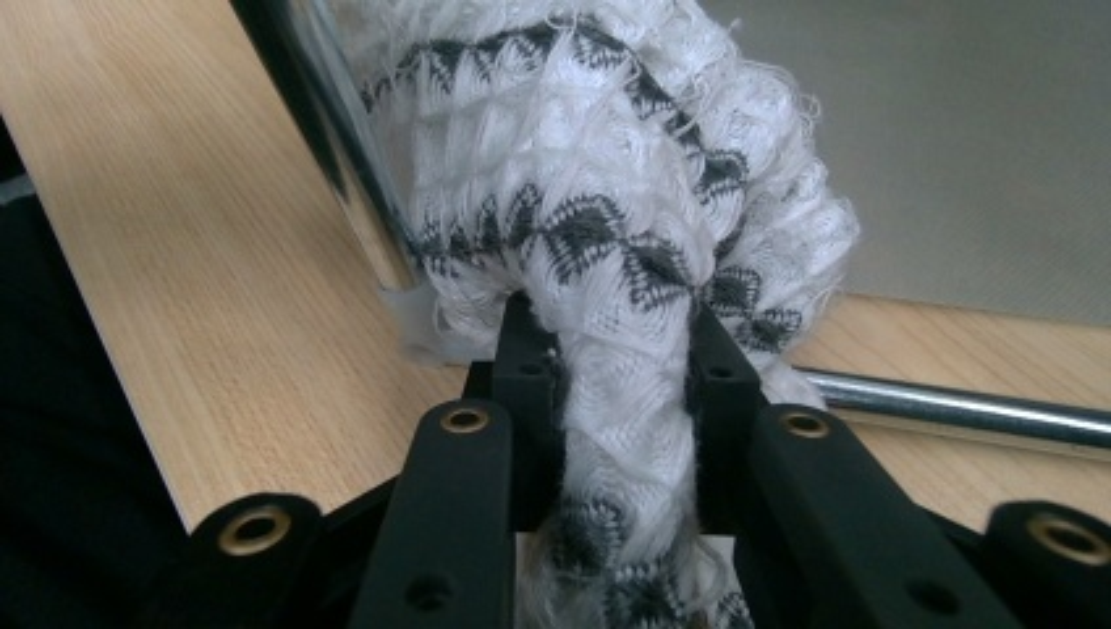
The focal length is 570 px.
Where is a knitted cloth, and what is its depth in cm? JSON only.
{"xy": [603, 169], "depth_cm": 7.9}
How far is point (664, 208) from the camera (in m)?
0.080
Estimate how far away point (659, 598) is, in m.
0.072
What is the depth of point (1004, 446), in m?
0.115
